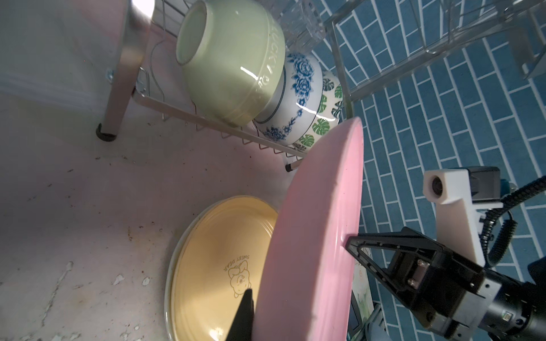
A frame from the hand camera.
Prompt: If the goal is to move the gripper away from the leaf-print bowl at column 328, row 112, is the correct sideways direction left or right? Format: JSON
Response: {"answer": "left"}

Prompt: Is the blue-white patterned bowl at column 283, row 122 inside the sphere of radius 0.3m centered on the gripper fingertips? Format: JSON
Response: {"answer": true}

